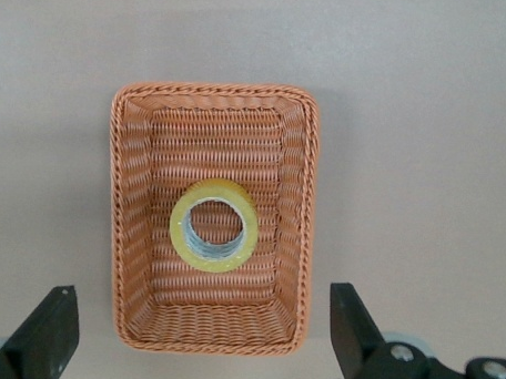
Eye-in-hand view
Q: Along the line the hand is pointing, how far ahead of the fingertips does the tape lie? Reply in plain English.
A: The forward offset of the tape from the gripper's fingertips along the gripper's axis is 36.7 cm.
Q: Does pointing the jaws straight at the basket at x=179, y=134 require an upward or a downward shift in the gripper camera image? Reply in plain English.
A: To aim directly at the basket, the end effector must shift, in its own camera frame, up.
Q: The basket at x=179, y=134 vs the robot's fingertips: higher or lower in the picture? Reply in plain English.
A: The basket at x=179, y=134 is higher in the picture.
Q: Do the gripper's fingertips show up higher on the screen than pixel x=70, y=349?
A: Yes.
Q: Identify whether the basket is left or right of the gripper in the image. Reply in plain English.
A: With the gripper as reference, the basket sits to the left.
